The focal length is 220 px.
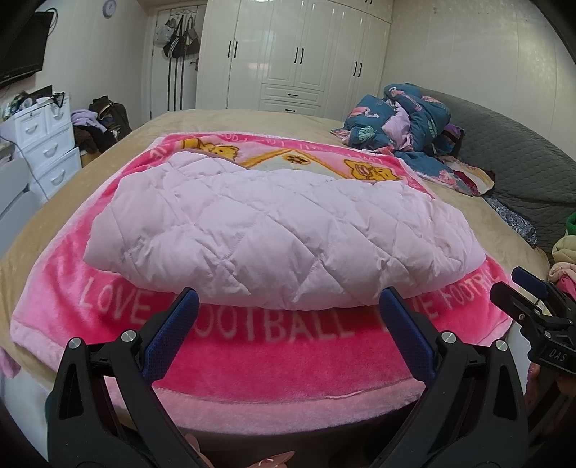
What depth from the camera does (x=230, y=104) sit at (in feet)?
7.73

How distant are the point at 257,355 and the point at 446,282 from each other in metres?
0.28

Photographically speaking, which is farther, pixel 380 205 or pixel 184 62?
pixel 184 62

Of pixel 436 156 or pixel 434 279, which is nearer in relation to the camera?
pixel 434 279

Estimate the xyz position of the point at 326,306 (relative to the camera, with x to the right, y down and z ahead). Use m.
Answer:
(0.044, 0.088, 0.241)

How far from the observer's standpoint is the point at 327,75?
2297mm

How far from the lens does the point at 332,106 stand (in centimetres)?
258.4

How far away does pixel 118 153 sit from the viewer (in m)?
0.64

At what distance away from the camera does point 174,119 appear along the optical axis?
3.724 feet

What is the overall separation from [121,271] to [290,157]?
25.46 inches

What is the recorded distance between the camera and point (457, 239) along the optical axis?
0.893 feet

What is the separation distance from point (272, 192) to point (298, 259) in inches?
4.20

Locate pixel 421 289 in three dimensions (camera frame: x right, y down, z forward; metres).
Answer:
(0.186, 0.085, 0.260)

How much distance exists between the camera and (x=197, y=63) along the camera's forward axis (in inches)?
90.41

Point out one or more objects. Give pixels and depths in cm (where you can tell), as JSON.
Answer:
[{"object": "tan bed", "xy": [252, 120]}, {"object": "grey headboard", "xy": [522, 154]}, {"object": "pink blanket", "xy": [273, 360], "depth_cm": 21.2}]

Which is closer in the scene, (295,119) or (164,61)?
(295,119)

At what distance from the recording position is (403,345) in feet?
0.26

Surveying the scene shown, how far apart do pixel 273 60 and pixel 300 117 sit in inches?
48.08
